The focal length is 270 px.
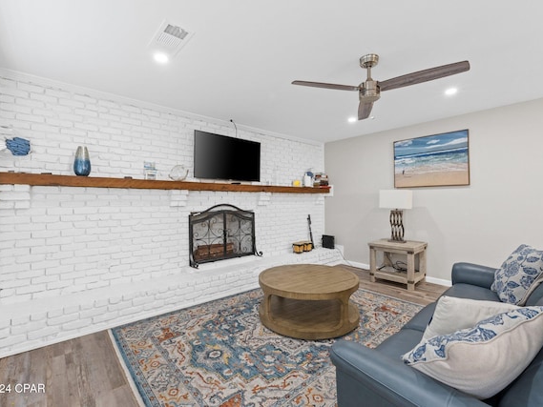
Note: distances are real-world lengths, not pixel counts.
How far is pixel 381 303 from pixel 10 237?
3.76 metres

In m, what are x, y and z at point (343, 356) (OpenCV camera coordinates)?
(0.31, 0.67, 1.16)

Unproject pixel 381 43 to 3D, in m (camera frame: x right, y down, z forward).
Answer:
(0.82, -1.20, 1.98)

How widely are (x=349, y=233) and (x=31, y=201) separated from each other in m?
4.35

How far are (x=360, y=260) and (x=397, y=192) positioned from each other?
1497mm

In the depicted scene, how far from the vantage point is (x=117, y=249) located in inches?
120

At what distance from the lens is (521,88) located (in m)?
2.70

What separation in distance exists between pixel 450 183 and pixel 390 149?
40.6 inches

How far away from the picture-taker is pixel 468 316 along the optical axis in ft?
3.61

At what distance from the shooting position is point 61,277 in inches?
107

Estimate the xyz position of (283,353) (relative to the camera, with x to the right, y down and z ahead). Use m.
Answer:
(0.10, 1.20, 2.15)

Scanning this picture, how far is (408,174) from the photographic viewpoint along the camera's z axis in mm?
4023

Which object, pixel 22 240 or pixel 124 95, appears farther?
pixel 124 95

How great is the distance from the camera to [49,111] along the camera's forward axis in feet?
8.91

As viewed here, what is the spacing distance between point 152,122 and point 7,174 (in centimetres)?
145

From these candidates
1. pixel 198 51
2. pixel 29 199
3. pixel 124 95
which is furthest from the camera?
pixel 124 95

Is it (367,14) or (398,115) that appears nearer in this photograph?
(367,14)

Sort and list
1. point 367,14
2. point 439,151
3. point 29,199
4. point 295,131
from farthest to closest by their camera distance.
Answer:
point 295,131 → point 439,151 → point 29,199 → point 367,14

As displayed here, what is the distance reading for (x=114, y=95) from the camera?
119 inches

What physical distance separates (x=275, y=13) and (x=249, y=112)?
1890mm

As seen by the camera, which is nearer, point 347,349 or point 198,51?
point 347,349

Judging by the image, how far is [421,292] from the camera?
11.3ft

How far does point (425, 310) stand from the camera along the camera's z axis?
6.35 ft
